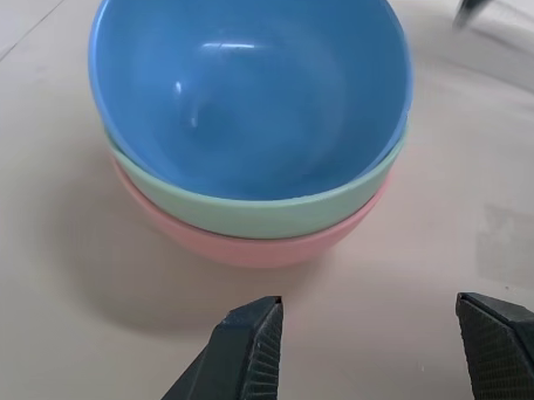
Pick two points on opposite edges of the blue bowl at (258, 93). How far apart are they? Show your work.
Real size ≈ 12.7 cm
Endpoints: (93, 93), (411, 93)
Apparent size = 411 - 93 = 318 px
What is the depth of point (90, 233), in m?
0.241
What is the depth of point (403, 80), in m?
0.202
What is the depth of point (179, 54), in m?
0.233
